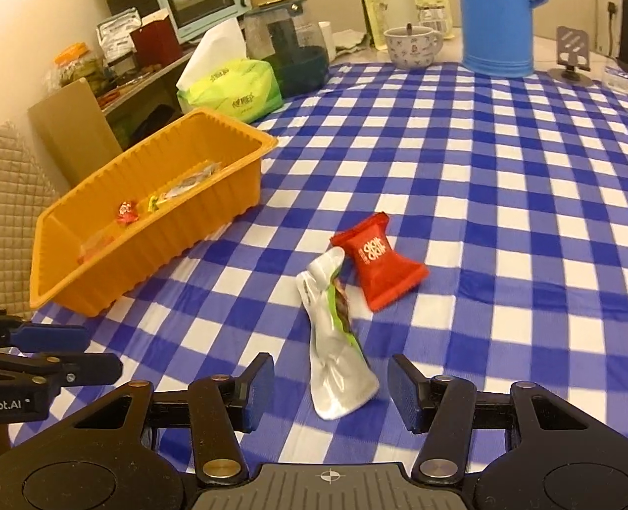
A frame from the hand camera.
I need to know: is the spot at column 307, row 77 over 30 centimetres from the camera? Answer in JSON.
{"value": true}
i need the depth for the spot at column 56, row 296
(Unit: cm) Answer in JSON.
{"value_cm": 27}
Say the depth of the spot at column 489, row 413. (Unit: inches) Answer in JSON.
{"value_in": 3}
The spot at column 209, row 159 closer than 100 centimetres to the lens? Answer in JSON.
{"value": true}
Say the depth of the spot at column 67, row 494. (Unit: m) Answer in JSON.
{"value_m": 0.04}
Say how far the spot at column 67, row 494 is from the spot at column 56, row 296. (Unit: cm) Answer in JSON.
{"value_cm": 29}
